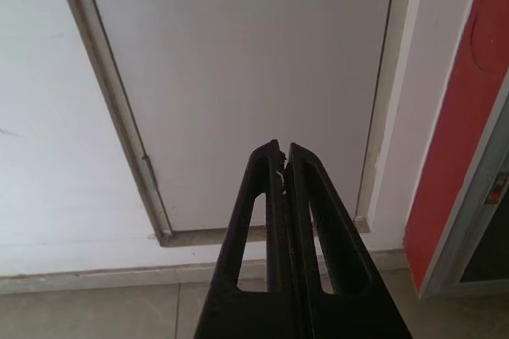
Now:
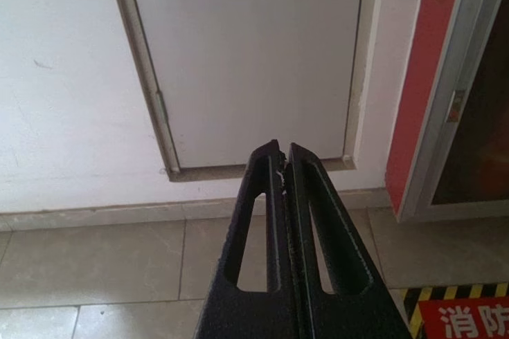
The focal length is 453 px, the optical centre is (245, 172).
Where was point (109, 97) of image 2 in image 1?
[88, 164]
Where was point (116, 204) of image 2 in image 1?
[101, 268]
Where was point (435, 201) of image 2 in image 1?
[464, 278]
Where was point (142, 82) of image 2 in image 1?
[125, 149]
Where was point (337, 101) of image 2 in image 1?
[351, 163]
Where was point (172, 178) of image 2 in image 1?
[163, 242]
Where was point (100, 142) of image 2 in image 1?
[80, 209]
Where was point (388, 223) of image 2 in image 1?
[406, 289]
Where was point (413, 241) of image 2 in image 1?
[435, 311]
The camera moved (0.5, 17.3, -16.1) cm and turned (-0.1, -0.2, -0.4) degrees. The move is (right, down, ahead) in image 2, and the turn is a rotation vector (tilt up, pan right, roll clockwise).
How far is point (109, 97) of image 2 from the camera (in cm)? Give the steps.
Same point in image 1: (88, 164)
Lens distortion: small
Corrected for the turn = (88, 164) rotated by (0.1, 0.2, 0.4) degrees = (90, 162)
Parallax in y = 162 - 97 = 65 px
Pixels from centre = 162 - 172 = -10 px
Depth = (focal length · move down - pixels from centre · move ahead) / parallax = (453 · 17.3 - (-10) · (-16.1)) / 65 = (7836.9 - 161) / 65 = 7675.9 / 65 = 118.1 cm
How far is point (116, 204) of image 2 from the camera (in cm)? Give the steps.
Same point in image 1: (101, 268)
Lens distortion: small
Corrected for the turn = (101, 268) rotated by (0.1, 0.2, 0.4) degrees = (102, 266)
Parallax in y = 266 - 204 = 62 px
Pixels from centre = 266 - 172 = 94 px
Depth = (focal length · move down - pixels from centre · move ahead) / parallax = (453 · 17.3 - 94 · (-16.1)) / 62 = (7836.9 - (-1513.4)) / 62 = 9350.3 / 62 = 150.8 cm
